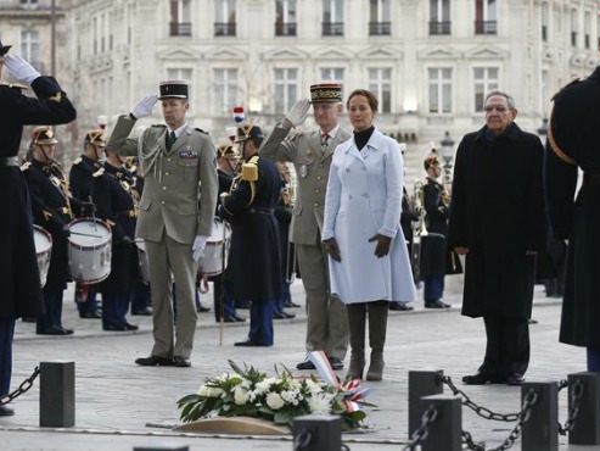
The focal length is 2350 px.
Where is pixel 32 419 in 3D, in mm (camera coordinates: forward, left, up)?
(12613, 1435, -1041)

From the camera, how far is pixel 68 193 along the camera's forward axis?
75.7 ft

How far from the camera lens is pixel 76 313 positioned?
26584 mm

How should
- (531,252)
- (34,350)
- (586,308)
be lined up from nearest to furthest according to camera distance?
(586,308) < (531,252) < (34,350)

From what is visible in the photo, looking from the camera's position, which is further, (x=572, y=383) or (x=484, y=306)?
(x=484, y=306)

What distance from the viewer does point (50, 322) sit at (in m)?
22.1

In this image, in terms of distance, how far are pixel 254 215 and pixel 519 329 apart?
5.66 meters

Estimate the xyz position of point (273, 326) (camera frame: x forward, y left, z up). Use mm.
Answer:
(22472, 256, -960)

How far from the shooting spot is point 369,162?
1581cm

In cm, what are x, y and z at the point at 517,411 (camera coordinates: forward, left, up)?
(1336, -124, -106)

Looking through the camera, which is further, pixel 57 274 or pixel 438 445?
pixel 57 274

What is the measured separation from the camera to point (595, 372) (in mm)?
11543

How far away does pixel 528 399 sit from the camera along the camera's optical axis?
34.9 feet

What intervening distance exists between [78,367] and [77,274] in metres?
4.90

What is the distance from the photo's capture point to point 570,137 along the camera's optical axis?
11.9 m

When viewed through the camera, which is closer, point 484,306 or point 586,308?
point 586,308

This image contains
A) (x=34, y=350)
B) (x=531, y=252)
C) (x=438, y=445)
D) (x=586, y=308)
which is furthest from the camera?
(x=34, y=350)

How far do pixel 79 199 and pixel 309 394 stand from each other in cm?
1192

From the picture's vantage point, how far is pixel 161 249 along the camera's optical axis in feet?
58.2

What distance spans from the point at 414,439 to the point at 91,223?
1324 cm

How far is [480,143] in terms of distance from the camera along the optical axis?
614 inches

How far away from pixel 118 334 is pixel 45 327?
2.35ft

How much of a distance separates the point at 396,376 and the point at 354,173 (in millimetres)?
1526
